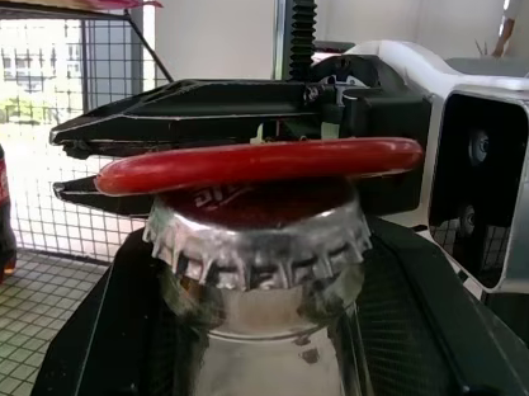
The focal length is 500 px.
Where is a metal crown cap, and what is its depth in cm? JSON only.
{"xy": [277, 235], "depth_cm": 6.5}
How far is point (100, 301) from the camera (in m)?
0.072
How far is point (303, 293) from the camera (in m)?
0.069
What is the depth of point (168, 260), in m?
0.070
